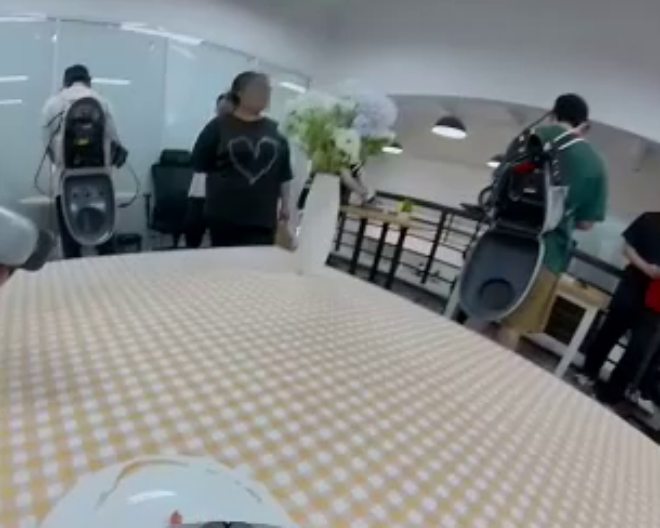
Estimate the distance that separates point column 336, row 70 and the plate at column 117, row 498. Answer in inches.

Straight line: 199.5 inches.

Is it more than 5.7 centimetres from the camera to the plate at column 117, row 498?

yes

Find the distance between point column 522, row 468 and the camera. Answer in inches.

Somewhere near 11.0 inches.

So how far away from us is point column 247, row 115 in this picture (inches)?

I'd say 70.1 inches.

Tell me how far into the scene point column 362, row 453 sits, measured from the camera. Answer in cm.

Approximately 24.6 centimetres.

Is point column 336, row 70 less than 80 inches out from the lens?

no

